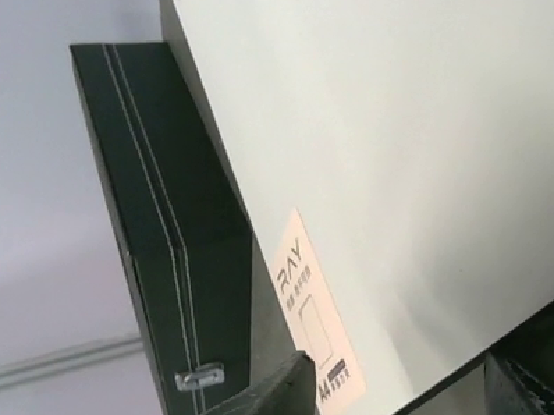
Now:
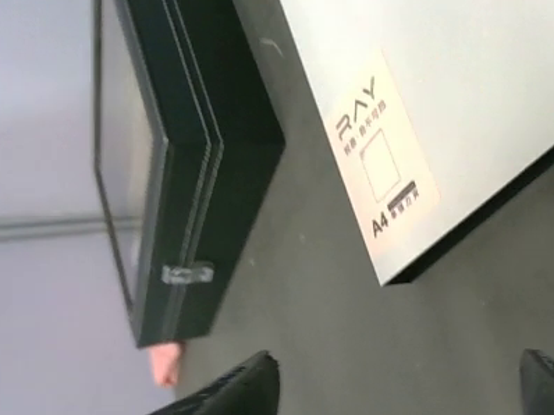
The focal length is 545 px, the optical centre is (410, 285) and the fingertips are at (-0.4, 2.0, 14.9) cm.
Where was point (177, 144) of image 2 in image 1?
[139, 255]
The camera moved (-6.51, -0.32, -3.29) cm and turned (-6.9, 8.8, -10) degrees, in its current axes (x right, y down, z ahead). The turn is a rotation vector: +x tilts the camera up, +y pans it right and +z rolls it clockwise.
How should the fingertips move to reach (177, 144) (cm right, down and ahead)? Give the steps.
Same point in image 1: (139, 255)
Lens distortion: small
Corrected for the turn = (139, 255) rotated by (6.9, -8.8, 10) degrees = (35, 122)
Parallax in x = 35 - 177 = -142 px
Pixels from centre = 35 - 410 = -375 px
Depth = (focal length * move right - pixels from centre * move ahead) / parallax = (545 * (-6.51) - (-375) * (-3.29)) / (-142) = (-3547.95 - 1233.75) / (-142) = -4781.7 / (-142) = 33.7 cm
Right of the camera = (x - centre x) * depth / focal length = (177 - 410) * 33.7 / 545 = -14.4 cm
Down from the camera = (y - centre y) * depth / focal length = (144 - 285) * 33.7 / 545 = -8.7 cm
From the fingertips = (right, down, depth) - fingertips = (-14.4, -8.7, 33.7) - (-0.4, 2.0, 14.9) = (-14.0, -10.7, 18.8) cm
If I closed now, would that point be between the fingertips? no
